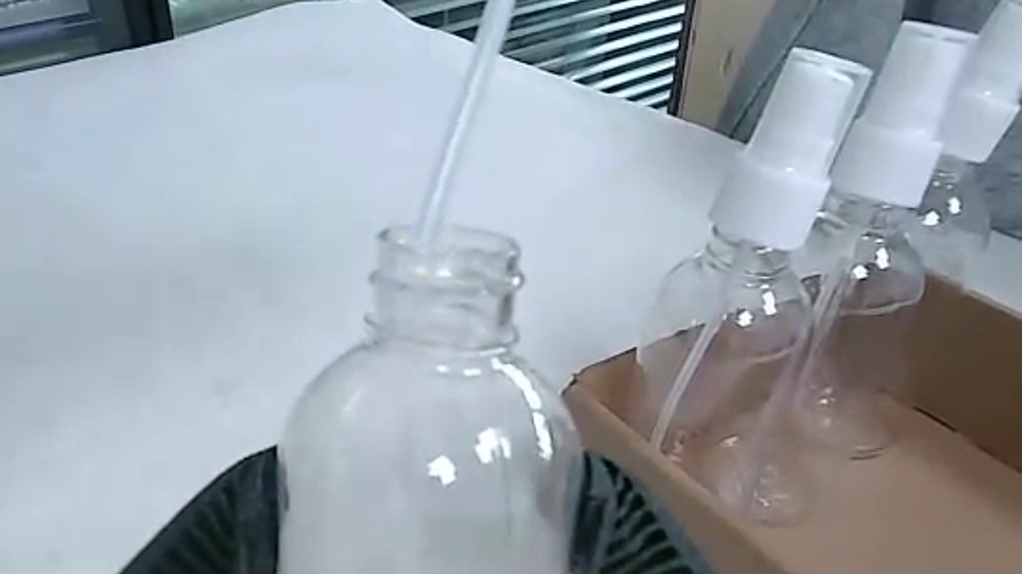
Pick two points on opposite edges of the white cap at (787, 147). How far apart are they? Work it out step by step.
Real span ~ 1.8 cm
Opposite edges: (755, 133), (827, 166)
Apparent span = sqrt((827 - 755)**2 + (166 - 133)**2) = 79 px
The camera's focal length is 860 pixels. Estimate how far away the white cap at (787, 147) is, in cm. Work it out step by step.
Depth = focal length * real span / apparent span = 860 * 1.8 / 79 = 19.6 cm
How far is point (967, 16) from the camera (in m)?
0.427
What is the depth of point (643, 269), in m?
0.425
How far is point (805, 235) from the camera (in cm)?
20.8
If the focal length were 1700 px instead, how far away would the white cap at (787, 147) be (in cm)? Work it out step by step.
Depth = focal length * real span / apparent span = 1700 * 1.8 / 79 = 38.7 cm
